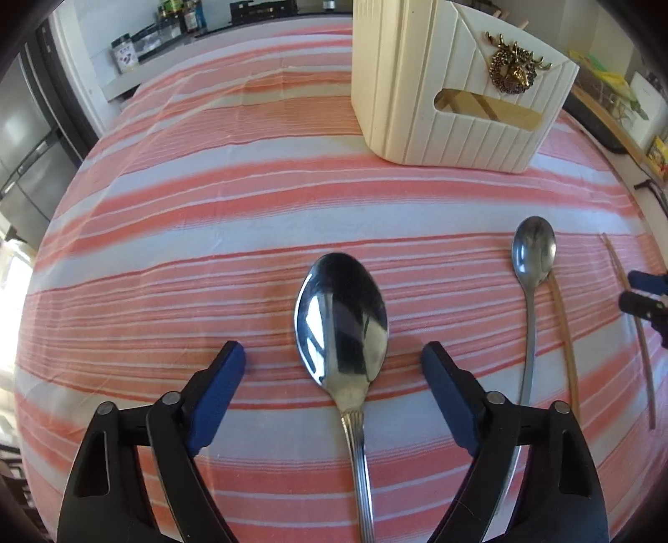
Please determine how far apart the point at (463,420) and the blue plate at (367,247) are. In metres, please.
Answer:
Not in this picture
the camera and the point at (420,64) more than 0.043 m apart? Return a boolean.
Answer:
True
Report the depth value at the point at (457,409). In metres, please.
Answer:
0.069
